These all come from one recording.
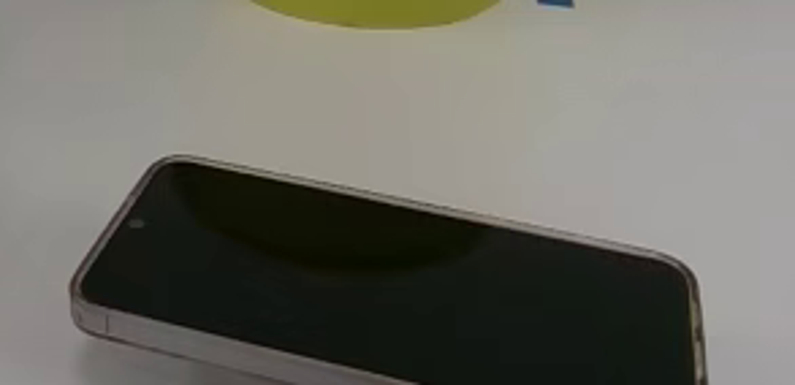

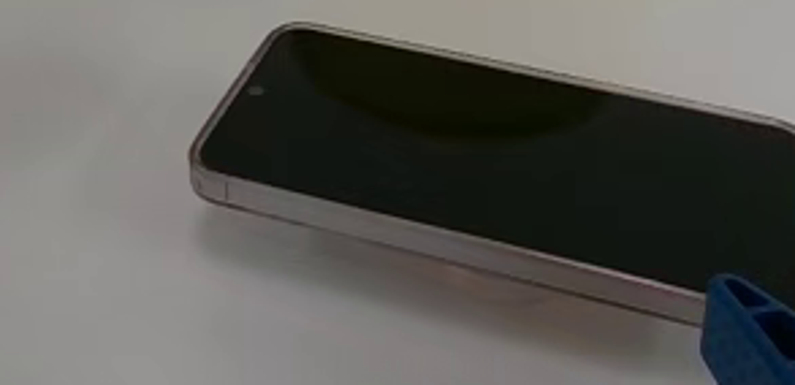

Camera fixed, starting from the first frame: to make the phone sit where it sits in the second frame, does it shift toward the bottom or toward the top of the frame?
Toward the top.
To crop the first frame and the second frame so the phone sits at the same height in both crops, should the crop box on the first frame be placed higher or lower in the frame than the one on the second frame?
Lower.
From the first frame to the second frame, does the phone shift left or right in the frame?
Right.
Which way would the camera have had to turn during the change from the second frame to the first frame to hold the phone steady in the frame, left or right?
Left.
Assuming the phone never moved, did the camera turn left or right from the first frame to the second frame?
Left.
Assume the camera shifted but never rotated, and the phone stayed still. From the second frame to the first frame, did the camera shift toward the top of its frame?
Yes.
